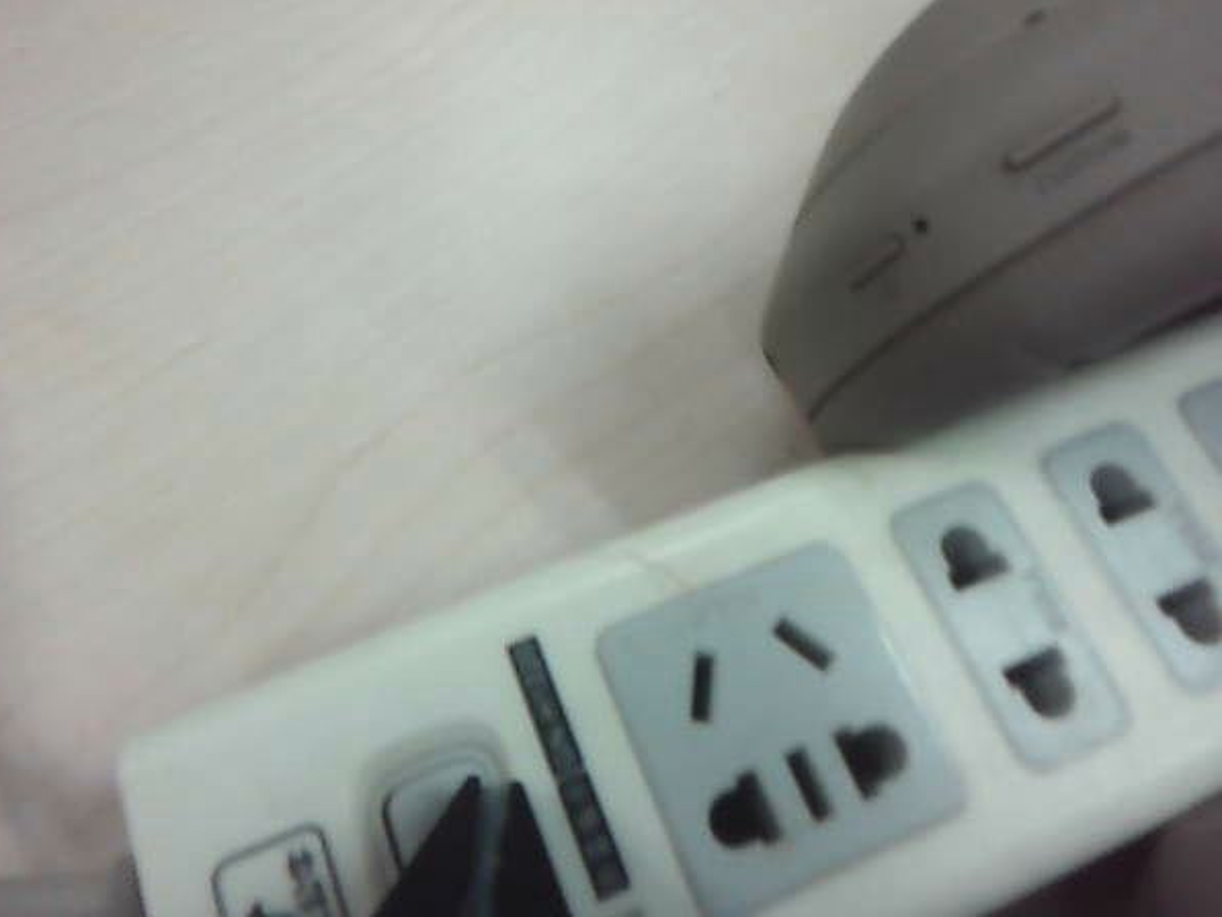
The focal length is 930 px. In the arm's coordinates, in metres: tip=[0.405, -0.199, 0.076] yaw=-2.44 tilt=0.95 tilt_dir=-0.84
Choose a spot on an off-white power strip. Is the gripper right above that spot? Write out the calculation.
Off-white power strip: at (771, 632)
Spot straight below the gripper: (527, 823)
Error right in the image ≈ 0.032 m
Error up in the image ≈ 0.020 m
Image right, in the arm's axes = (cos(yaw), sin(yaw)) = (cos(-2.44), sin(-2.44)) = (-0.764, -0.645)
Image up, in the arm's axes = (-sin(yaw), cos(yaw)) = (0.645, -0.764)
Move = error right × image right + error up × image up = 0.032 × (-0.764, -0.645) + 0.020 × (0.645, -0.764) = (-0.012, -0.036) m
New position = tip + move = (0.405, -0.199) + (-0.012, -0.036) = (0.393, -0.235) m
Distance to move = √((-0.012)² + (-0.036)²) = 0.038 m
Lined up (within 0.02 m)? 0.038 ≥ 0.02, so no
